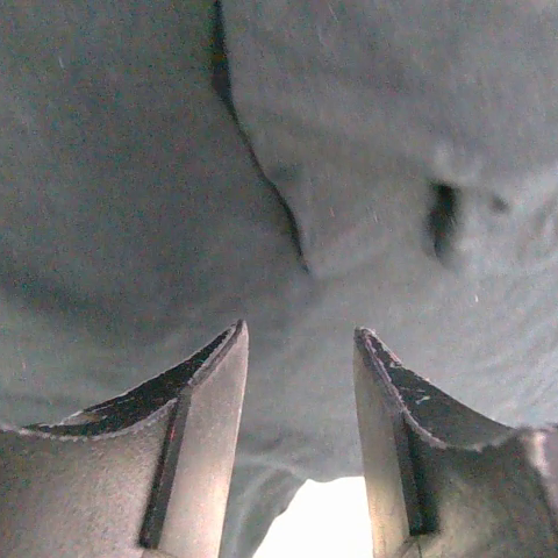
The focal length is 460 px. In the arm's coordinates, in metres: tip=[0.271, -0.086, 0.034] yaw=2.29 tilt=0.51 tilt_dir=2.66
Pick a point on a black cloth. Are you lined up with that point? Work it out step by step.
Black cloth: pixel (119, 227)
Spot straight below the gripper: (272, 292)
Offset right in the image ≈ -0.042 m
Offset up in the image ≈ 0.041 m
Image right, in the arm's axes = (cos(yaw), sin(yaw)) = (cos(2.29), sin(2.29)) = (-0.659, 0.752)
Image up, in the arm's axes = (-sin(yaw), cos(yaw)) = (-0.752, -0.659)
Move = offset right * image right + offset up * image up = -0.042 * (-0.659, 0.752) + 0.041 * (-0.752, -0.659) = (-0.003, -0.059) m
New position = tip + move = (0.271, -0.086) + (-0.003, -0.059) = (0.268, -0.145) m
Length of the move = sqrt((-0.003)^2 + (-0.059)^2) = 0.059 m
Lined up (within 0.02 m)? 0.059 >= 0.02, so no
